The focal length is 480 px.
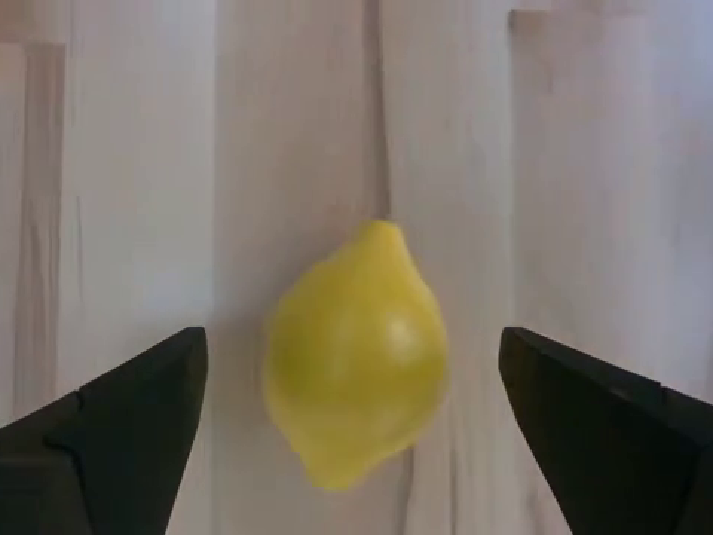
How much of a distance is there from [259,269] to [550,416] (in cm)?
8.4

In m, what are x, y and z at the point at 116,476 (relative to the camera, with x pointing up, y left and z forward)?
(-0.029, 0.034, 0.065)

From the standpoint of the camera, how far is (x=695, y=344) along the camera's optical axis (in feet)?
0.499

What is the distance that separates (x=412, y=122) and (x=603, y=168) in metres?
0.060

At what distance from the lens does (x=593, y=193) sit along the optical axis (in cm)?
15.1

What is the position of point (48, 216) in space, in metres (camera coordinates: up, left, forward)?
(0.015, 0.089, 0.133)

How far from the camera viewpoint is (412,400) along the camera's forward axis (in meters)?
0.104

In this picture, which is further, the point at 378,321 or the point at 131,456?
the point at 378,321

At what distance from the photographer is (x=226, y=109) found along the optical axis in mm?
140

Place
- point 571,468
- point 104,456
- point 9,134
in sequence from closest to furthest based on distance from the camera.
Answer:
point 104,456 → point 571,468 → point 9,134

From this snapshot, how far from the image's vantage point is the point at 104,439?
6.2cm

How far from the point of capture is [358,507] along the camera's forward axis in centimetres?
13.9

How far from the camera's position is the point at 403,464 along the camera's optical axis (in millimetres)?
141

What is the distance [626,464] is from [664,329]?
9.5 centimetres

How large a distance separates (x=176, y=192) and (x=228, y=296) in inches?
1.33

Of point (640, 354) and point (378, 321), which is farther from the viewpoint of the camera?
point (640, 354)

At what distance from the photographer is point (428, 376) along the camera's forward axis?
0.106m
